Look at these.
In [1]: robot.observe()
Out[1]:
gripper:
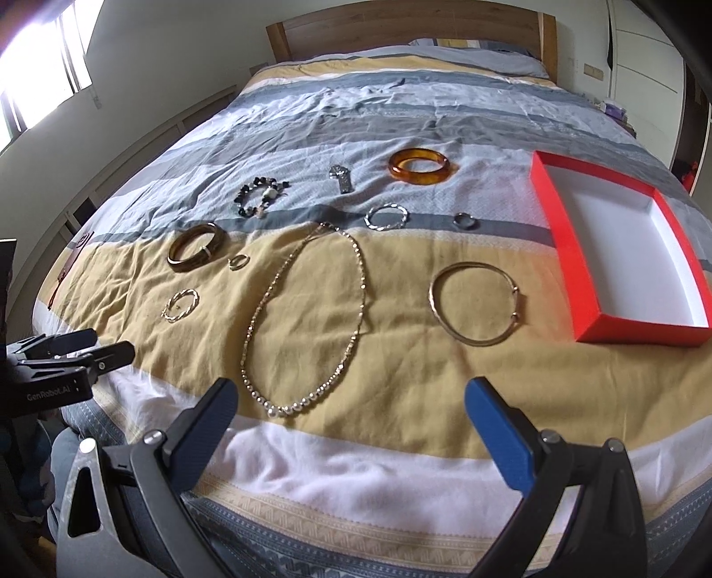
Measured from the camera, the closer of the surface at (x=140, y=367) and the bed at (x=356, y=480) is the bed at (x=356, y=480).
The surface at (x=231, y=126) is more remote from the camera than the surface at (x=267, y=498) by 53.2 cm.
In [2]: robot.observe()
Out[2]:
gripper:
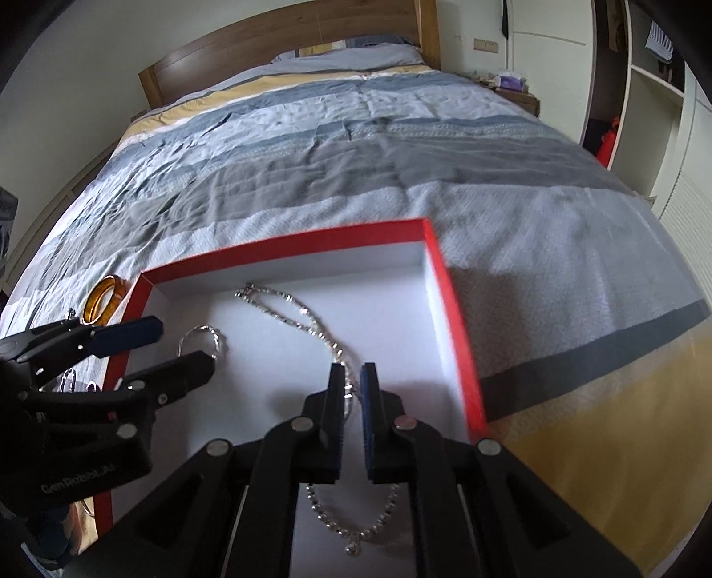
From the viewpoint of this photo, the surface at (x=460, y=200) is 21.5 cm away.
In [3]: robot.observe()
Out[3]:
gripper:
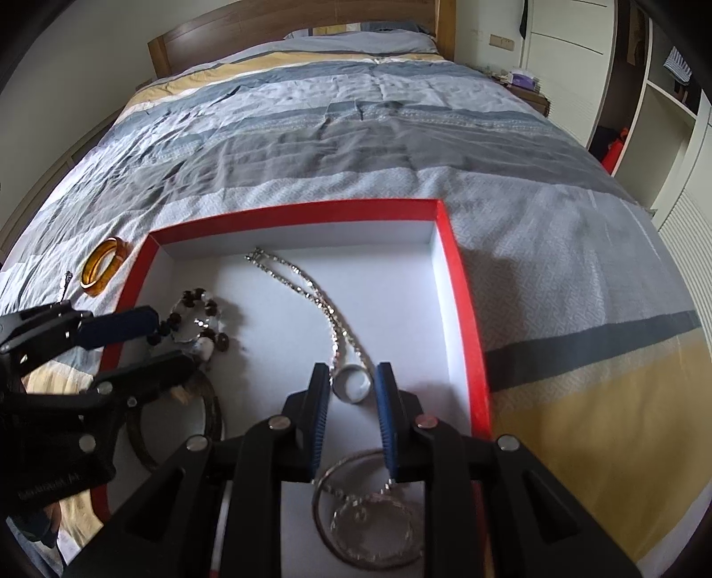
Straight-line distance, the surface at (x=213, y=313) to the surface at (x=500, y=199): 24.5 cm.
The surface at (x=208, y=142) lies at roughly 34.8 cm from the camera.
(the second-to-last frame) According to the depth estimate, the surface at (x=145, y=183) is 41.8 cm from the camera.
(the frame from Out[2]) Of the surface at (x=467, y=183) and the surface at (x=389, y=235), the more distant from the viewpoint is the surface at (x=467, y=183).
